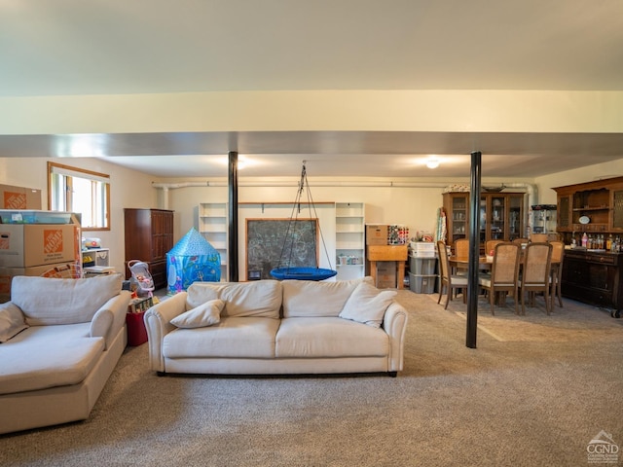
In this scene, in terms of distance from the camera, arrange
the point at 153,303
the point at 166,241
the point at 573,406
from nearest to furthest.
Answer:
the point at 573,406, the point at 153,303, the point at 166,241

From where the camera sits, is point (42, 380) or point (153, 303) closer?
point (42, 380)

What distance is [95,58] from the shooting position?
2.13 m

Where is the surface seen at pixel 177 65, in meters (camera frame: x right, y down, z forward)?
(-0.97, -1.22, 2.23)

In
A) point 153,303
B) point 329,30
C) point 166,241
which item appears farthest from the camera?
point 166,241

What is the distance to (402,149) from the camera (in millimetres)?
3330

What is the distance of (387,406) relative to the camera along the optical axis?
87.7 inches

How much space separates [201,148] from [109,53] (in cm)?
130

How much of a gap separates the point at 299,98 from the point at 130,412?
8.96ft

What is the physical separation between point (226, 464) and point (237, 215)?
2.46 meters

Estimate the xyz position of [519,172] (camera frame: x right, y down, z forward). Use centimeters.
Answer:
(420, -123, 621)

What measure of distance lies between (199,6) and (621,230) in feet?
20.5

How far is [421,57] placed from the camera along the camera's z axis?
211cm

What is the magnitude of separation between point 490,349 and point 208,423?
9.30ft

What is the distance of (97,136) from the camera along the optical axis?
9.28 ft

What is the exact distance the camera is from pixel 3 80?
7.99 ft

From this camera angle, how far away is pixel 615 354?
10.3 ft

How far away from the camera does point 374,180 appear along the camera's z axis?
6984 mm

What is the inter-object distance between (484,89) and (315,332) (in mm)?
2523

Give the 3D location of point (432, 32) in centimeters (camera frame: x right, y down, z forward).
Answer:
(72, -120, 183)

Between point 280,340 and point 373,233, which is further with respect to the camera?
point 373,233

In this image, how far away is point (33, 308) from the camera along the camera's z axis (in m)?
2.75

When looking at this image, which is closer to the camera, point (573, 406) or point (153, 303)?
point (573, 406)
